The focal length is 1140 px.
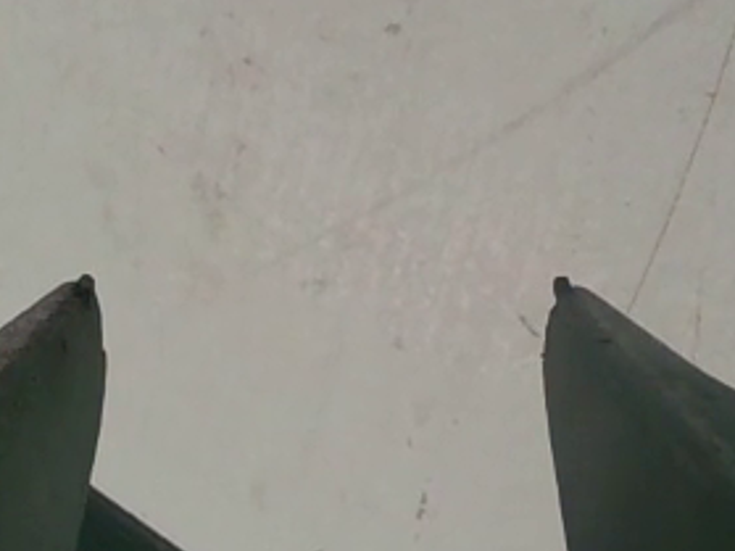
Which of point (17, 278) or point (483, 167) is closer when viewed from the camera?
point (483, 167)

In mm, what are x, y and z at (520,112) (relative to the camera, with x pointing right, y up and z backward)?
(34, 37, -254)

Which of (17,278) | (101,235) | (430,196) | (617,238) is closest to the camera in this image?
(617,238)

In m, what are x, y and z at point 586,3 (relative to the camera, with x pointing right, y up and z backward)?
(0.046, 0.058, -0.240)

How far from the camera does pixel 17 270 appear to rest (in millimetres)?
353

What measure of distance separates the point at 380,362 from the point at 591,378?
0.166m

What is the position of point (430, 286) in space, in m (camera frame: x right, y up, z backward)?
(0.015, -0.002, -0.276)

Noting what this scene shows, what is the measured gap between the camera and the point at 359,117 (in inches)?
10.86

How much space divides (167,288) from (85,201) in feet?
0.125

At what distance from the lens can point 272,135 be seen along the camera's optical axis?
0.291m

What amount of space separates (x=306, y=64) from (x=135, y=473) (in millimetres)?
139

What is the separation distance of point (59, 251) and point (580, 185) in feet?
0.548

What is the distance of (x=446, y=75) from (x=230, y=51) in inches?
2.49

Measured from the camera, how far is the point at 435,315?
277mm

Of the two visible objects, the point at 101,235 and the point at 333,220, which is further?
the point at 101,235

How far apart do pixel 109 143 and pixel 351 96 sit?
3.30 inches

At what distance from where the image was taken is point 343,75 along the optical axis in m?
0.276

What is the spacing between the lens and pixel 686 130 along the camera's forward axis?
0.236m

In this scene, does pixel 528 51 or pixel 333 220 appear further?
pixel 333 220

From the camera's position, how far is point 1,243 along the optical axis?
0.354m

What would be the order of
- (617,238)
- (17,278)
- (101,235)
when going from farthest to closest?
1. (17,278)
2. (101,235)
3. (617,238)

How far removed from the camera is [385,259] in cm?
28.1

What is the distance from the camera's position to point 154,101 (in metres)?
0.309
